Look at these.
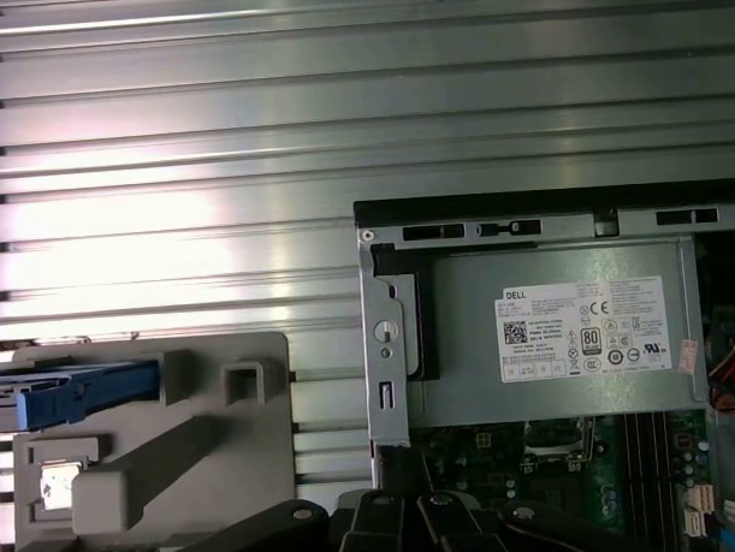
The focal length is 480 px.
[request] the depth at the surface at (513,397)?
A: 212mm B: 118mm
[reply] A: 212mm
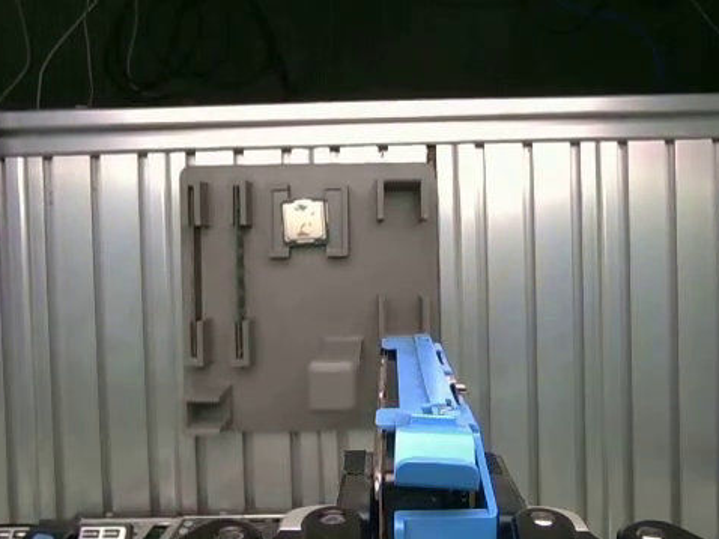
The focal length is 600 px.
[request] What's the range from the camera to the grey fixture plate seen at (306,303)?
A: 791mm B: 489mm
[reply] B: 489mm
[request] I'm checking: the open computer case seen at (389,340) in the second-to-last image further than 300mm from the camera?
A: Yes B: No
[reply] B: No
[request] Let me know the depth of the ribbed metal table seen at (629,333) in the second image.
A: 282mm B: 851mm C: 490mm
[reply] C: 490mm
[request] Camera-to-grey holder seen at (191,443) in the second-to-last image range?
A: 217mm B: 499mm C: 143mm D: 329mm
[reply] D: 329mm
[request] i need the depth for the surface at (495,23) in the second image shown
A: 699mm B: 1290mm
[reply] B: 1290mm
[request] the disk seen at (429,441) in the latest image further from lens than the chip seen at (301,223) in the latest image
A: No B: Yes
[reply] A: No
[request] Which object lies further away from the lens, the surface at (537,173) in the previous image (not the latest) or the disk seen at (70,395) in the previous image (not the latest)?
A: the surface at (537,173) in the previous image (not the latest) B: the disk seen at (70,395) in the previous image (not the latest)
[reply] A: the surface at (537,173) in the previous image (not the latest)
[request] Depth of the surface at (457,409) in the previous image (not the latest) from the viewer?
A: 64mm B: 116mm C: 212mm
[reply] C: 212mm
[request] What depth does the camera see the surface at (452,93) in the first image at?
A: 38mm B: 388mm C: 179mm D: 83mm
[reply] B: 388mm
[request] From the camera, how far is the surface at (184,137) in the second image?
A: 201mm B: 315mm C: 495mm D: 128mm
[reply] C: 495mm
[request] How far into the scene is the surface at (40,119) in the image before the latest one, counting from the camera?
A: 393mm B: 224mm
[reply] A: 393mm
